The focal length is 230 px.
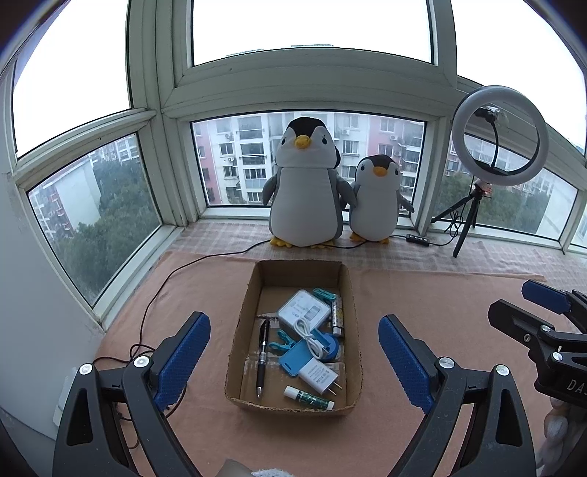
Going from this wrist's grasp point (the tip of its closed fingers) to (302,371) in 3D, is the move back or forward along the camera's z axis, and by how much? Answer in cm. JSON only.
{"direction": "forward", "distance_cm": 15.5}

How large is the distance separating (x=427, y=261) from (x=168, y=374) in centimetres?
57.3

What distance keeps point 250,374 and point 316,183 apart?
38.3cm

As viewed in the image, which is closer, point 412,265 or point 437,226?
point 412,265

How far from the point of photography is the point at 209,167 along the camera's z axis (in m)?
0.622

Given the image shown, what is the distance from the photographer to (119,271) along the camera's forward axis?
17.86 inches

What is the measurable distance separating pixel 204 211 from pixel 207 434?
626 millimetres

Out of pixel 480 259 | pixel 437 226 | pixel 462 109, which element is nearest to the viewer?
pixel 462 109

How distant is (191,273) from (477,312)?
657mm

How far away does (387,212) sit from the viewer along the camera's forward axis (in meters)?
0.493

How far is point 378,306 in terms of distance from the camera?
1.320ft

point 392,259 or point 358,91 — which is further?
point 392,259

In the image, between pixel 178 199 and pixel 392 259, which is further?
pixel 178 199

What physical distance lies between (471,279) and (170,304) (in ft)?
2.298

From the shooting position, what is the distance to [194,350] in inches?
3.53

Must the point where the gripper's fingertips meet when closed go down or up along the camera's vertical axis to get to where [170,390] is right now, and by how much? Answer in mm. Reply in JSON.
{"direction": "down", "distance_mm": 18}

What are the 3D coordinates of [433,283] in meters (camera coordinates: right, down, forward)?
(0.313, 0.075, 0.436)

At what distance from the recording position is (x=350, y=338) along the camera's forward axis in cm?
31.3

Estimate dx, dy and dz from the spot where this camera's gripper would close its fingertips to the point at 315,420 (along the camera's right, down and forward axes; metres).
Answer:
(0.030, 0.203, 0.119)

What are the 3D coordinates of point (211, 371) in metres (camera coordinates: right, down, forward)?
(-0.132, 0.196, 0.310)

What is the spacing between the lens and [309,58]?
35.2 centimetres

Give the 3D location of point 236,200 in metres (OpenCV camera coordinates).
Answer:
(-0.179, -0.155, 0.687)

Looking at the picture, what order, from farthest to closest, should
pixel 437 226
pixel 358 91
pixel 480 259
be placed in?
1. pixel 437 226
2. pixel 480 259
3. pixel 358 91

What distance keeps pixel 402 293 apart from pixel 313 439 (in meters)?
0.324

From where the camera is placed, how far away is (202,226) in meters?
0.656

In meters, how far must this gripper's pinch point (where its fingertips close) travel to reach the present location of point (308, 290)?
0.314

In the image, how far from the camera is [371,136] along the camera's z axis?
503 millimetres
